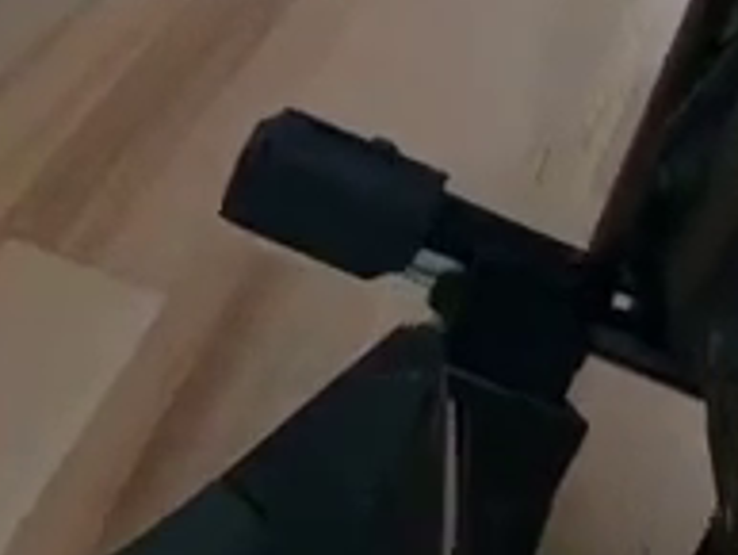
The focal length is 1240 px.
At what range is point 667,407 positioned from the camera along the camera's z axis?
1.024ft

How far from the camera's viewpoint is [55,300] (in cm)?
29.6

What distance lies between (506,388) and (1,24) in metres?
0.216

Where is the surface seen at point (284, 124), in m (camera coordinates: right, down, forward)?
(-0.013, -0.025, 0.204)

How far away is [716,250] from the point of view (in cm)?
16.4

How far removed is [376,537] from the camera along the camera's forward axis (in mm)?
74

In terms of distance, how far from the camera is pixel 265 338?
0.987 ft

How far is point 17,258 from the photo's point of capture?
302 mm

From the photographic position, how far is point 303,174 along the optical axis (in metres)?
0.201

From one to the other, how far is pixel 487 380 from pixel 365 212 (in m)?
0.035

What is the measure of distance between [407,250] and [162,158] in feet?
0.485

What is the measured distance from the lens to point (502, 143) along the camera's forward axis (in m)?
0.367

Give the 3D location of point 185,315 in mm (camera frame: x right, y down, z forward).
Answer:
(-43, 9, 301)

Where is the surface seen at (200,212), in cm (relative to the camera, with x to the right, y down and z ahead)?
(-4.3, -1.7, 32.4)

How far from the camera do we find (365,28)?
0.391 metres
